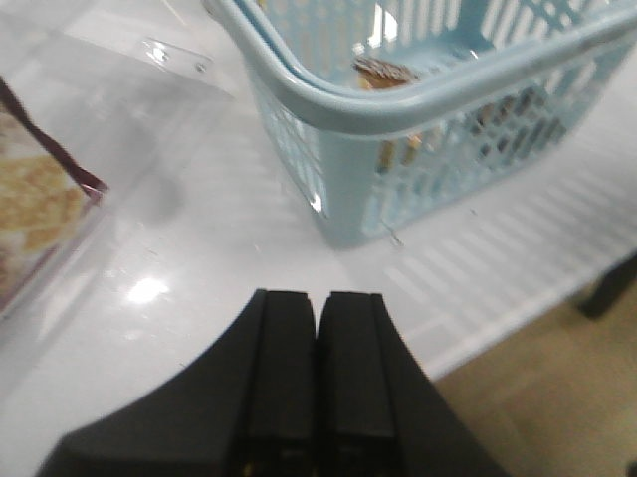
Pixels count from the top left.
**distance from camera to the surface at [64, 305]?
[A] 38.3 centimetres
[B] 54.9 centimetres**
[A]

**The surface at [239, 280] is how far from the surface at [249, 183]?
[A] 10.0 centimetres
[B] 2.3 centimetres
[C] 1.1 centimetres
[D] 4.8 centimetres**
[A]

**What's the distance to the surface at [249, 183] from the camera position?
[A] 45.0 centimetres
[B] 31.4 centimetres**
[A]

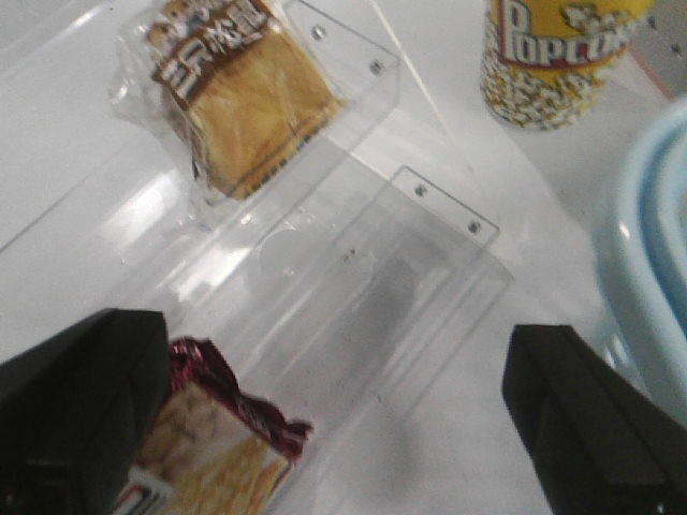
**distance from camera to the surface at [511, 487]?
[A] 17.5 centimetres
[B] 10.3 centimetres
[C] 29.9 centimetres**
[C]

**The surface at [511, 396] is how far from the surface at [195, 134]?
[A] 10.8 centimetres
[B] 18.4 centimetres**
[B]

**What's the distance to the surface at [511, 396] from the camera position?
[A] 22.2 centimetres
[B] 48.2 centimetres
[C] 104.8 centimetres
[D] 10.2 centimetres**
[D]

